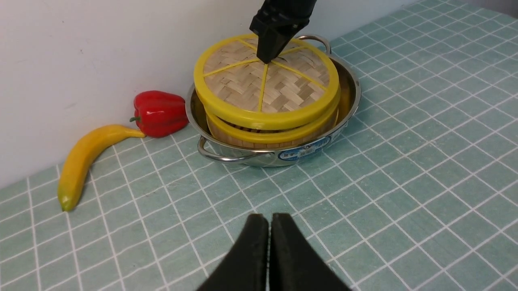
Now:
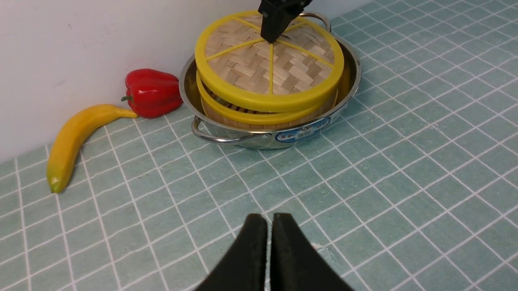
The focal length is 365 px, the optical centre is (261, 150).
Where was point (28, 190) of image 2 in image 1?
[39, 209]
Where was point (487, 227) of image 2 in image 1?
[485, 242]
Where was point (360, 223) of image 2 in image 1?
[361, 239]
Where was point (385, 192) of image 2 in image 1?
[385, 209]
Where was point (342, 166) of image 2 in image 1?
[344, 183]
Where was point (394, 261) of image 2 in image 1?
[395, 276]
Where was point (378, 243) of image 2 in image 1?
[379, 259]
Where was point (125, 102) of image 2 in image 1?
[133, 122]
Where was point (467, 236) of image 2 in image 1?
[466, 251]
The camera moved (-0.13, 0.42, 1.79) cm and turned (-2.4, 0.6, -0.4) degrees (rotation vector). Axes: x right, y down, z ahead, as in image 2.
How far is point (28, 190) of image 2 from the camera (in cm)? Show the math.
Match in image 1: (39, 209)
Lens distortion: small
With the camera's turn undone = (39, 209) rotated by (2.4, -0.6, 0.4) degrees = (35, 192)
Parallax in x = 35 - 28 = 7 px, too small to triangulate
Estimated depth ~ 53.0 cm
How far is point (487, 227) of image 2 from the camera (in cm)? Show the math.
Match in image 1: (485, 242)
Lens distortion: small
With the camera's turn undone = (485, 242) rotated by (2.4, -0.6, 0.4) degrees = (477, 227)
Parallax in x = 477 - 487 = -10 px
Pixels from centre = 477 - 261 = 216 px
Depth = (focal length * move right - pixels from centre * move ahead) / parallax = (365 * (-0.13) - 216 * 1.79) / (-10) = (-47.45 - 386.64) / (-10) = -434.09 / (-10) = 43.4 cm
